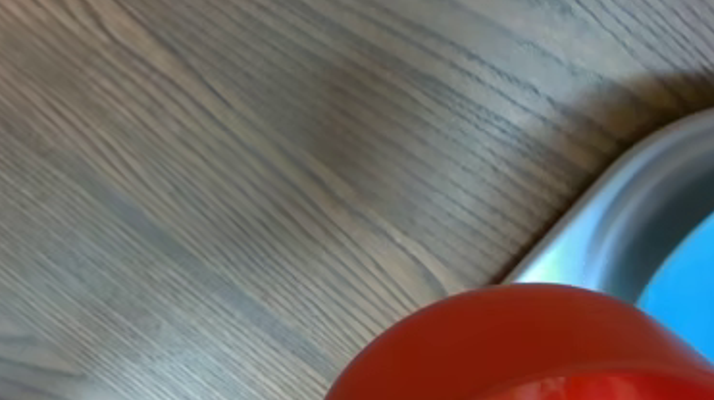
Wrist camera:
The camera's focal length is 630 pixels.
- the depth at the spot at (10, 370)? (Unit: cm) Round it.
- The camera is 31 centimetres from the spot at (10, 370).
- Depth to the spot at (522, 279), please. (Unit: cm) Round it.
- That's 27 centimetres.
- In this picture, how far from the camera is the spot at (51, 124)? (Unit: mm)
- Approximately 281 millimetres.
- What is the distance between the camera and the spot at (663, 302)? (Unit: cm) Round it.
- It's about 25 centimetres away.
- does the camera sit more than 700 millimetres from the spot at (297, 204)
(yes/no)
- no
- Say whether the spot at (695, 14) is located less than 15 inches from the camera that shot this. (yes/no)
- yes
